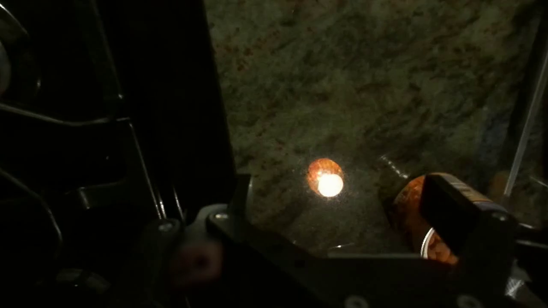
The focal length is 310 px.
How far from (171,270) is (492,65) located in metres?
0.317

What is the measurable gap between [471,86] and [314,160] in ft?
0.519

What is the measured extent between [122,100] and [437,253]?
11.04 inches

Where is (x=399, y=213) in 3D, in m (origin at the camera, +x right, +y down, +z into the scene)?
(0.120, 0.057, 0.306)

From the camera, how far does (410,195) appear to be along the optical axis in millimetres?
302

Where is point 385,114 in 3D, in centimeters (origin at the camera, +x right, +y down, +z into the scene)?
(10.0, -3.7, 28.8)

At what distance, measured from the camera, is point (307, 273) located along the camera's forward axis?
3.16 inches

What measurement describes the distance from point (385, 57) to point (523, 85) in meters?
0.119

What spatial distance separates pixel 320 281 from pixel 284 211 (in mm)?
237

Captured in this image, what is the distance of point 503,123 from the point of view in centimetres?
30.6

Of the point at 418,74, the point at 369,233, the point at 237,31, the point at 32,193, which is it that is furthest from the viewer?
the point at 369,233

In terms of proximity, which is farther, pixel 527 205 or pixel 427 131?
pixel 527 205

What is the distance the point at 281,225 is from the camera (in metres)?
0.317

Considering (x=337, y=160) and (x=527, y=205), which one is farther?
(x=527, y=205)

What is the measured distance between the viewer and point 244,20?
244 millimetres

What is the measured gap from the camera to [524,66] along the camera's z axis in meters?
0.287

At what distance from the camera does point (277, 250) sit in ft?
0.297

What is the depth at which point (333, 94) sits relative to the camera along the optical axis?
0.901ft

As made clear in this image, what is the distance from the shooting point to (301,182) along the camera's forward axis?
0.302 meters

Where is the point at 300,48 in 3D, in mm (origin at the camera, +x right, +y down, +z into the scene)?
(20, -87, 257)

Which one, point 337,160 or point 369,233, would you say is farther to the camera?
point 369,233

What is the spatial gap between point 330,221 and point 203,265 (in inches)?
8.86

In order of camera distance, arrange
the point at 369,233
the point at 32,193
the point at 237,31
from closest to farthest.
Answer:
the point at 32,193, the point at 237,31, the point at 369,233
